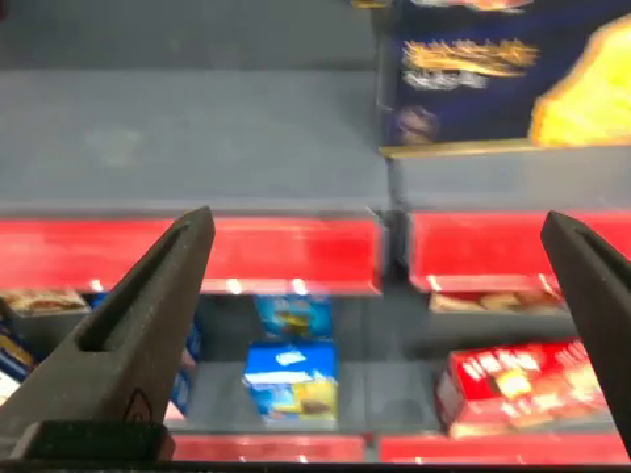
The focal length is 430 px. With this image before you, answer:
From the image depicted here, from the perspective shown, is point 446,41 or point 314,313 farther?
point 314,313

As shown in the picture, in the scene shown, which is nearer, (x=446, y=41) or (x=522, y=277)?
(x=446, y=41)

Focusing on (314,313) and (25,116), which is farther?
(314,313)

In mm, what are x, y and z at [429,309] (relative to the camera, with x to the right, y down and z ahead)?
(170, 108, 628)

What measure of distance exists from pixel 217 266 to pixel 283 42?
0.669 feet

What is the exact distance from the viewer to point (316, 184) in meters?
0.238

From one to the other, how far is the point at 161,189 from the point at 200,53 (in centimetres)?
15.3

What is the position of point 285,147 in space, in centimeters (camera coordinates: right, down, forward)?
(-1.7, -5.3, 26.0)

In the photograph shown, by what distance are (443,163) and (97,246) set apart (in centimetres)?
19.3

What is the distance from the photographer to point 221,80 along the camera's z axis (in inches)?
12.38

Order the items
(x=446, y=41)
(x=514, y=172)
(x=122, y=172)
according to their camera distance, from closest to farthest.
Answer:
1. (x=446, y=41)
2. (x=514, y=172)
3. (x=122, y=172)

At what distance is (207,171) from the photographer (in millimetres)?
252

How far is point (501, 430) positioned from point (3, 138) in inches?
22.03

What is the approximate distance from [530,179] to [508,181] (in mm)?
13

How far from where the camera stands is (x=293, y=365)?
0.465 m

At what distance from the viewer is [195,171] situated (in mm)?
253

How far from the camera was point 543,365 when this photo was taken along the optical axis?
45.0cm

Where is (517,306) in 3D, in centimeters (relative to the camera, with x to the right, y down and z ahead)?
(29.6, 10.3, 60.6)

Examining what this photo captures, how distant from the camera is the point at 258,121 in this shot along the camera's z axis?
28.0cm

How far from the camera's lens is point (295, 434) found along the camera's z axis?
0.545 meters

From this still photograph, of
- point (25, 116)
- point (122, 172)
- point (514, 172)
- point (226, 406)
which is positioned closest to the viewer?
point (514, 172)

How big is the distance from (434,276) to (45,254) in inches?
8.32

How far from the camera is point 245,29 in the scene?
1.197 feet
